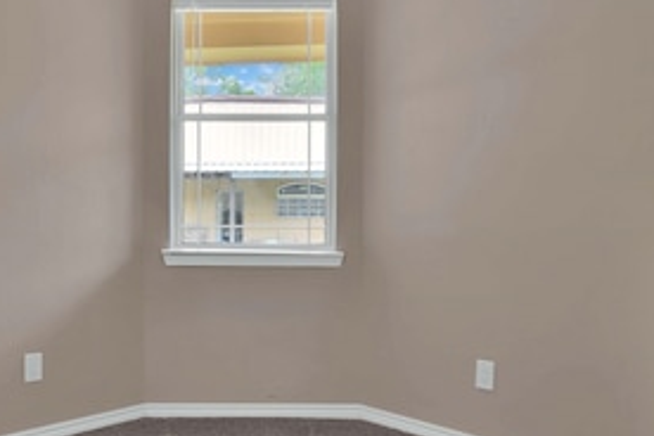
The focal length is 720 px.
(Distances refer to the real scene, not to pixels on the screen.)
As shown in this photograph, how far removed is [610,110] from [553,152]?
251 millimetres

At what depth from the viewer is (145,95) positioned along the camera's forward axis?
338 cm

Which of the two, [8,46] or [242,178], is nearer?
[8,46]

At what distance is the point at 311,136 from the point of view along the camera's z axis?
11.4ft

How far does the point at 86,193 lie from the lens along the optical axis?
3.14 meters

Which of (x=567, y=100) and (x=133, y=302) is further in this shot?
(x=133, y=302)

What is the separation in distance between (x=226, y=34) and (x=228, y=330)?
4.68 ft

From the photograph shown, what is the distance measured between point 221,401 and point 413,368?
921mm

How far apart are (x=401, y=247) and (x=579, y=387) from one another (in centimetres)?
95

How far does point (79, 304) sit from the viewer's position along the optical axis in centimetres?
311

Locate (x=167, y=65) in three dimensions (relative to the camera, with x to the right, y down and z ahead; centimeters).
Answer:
(-78, -73, 340)

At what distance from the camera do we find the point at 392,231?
3346 millimetres

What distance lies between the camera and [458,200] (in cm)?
313

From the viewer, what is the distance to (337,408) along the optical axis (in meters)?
3.42

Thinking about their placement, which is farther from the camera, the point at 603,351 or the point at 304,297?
the point at 304,297

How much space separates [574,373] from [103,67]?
7.78 feet

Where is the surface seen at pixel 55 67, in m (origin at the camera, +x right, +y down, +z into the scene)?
(-1.19, -0.65, 3.03)

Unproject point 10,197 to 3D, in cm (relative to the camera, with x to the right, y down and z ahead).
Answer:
(-132, -8, 286)

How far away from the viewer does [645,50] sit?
2.64 m

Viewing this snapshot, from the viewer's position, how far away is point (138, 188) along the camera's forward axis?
3350 mm

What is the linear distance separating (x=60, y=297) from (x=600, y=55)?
2372 mm
